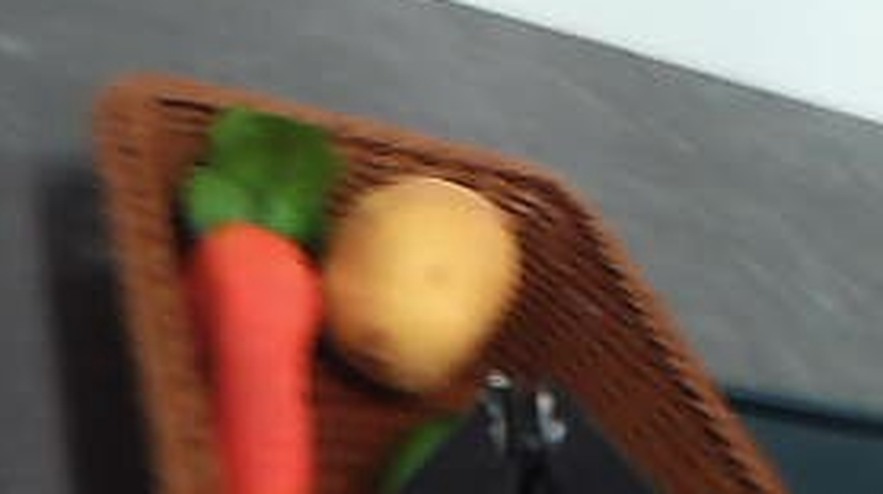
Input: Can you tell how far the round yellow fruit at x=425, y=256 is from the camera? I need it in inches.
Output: 18.2 in
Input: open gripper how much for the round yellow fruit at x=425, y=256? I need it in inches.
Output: 2.4 in
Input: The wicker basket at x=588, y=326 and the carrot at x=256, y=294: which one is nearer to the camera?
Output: The carrot
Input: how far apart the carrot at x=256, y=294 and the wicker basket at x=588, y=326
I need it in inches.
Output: 5.3 in
